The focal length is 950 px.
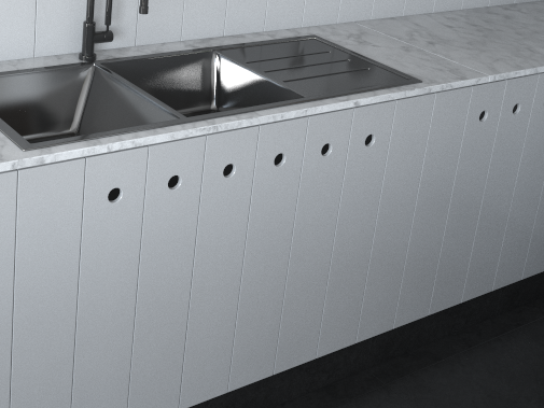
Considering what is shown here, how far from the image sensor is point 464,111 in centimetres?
271

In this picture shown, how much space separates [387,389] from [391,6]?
48.7 inches

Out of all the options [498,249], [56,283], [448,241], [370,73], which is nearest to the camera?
[56,283]

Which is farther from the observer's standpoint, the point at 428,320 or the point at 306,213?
the point at 428,320

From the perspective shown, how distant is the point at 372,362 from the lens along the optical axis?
2.94 metres

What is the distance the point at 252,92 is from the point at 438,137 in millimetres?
549

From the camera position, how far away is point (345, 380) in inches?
113

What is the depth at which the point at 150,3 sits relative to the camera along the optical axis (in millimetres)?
2572

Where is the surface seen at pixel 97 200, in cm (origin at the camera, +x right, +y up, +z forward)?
(-37, 1, 202)

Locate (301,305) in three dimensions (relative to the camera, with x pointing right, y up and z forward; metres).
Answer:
(0.08, -0.27, 2.60)

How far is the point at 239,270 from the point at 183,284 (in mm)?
167

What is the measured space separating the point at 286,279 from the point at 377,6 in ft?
3.61

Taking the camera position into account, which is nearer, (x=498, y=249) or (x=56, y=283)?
(x=56, y=283)

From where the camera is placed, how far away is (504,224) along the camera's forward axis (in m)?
3.09

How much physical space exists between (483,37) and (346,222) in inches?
36.7

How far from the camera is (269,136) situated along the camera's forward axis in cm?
227

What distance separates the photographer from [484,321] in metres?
3.26

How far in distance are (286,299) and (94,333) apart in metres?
0.58

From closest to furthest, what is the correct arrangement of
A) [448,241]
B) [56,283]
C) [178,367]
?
[56,283] < [178,367] < [448,241]

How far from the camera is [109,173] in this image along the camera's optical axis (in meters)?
2.01

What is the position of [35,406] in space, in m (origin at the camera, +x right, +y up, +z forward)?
(-0.52, -0.44, 2.15)

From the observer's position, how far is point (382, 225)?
2689 mm

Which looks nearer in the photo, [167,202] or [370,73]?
[167,202]
